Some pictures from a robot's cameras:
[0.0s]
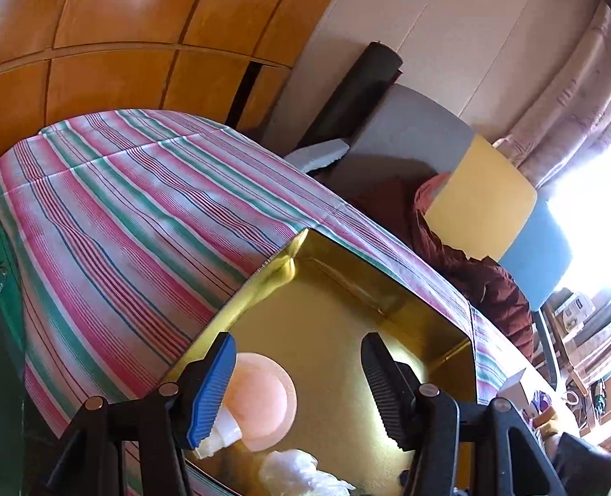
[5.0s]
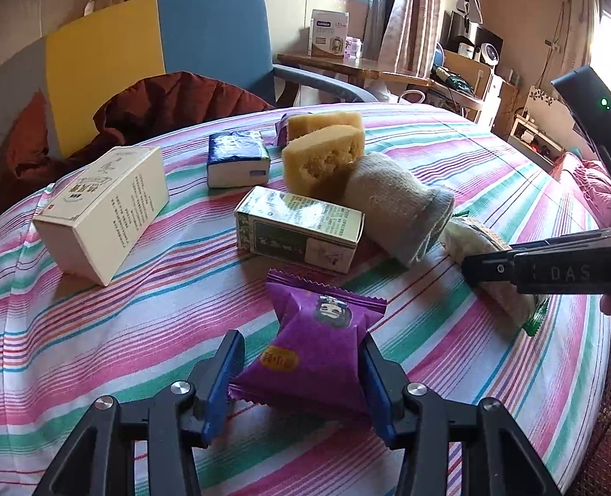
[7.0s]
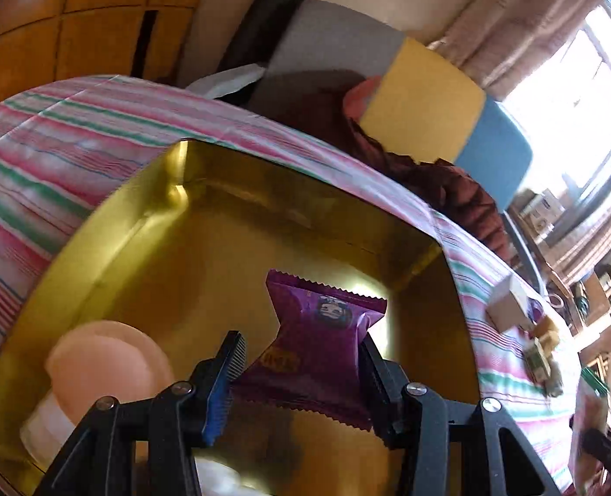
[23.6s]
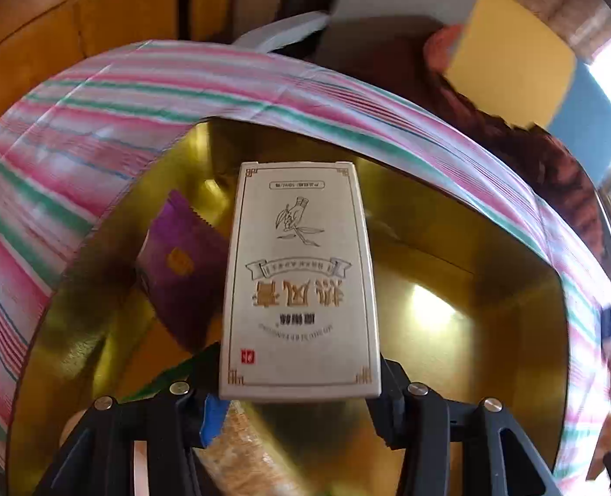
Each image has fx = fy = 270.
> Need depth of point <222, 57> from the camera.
281 mm.
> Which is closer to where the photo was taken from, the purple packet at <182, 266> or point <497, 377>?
The purple packet at <182, 266>.
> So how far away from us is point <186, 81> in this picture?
242 mm.
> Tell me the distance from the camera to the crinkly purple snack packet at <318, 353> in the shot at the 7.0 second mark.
93 mm.
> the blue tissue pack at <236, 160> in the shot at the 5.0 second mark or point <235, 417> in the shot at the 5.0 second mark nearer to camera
Point <235, 417> in the shot at the 5.0 second mark.
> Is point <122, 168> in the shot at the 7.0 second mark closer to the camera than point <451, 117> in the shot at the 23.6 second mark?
Yes.
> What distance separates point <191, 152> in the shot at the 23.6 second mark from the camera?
141 mm.
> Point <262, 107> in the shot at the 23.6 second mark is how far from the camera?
226 mm.
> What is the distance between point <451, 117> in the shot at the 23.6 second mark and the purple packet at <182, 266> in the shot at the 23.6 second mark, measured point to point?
551 mm.
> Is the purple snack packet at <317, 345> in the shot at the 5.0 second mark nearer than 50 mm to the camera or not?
No.
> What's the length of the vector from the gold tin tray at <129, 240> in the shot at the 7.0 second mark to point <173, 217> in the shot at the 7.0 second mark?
45 mm.
